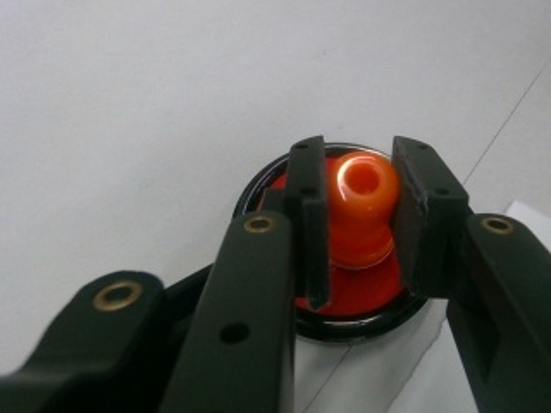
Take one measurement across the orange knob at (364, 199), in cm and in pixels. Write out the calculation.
Physical span: about 3.1 cm
Edge pixels: (364, 152), (364, 267)
Span in the image = 267 - 152 = 115 px
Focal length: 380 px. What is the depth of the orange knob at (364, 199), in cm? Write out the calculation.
Depth = focal length * physical span / span in the image = 380 * 3.1 / 115 = 10.2 cm
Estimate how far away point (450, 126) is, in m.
0.156
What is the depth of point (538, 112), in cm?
16.0
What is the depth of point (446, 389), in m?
0.108
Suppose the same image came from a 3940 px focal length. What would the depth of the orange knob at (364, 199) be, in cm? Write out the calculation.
Depth = focal length * physical span / span in the image = 3940 * 3.1 / 115 = 106.2 cm
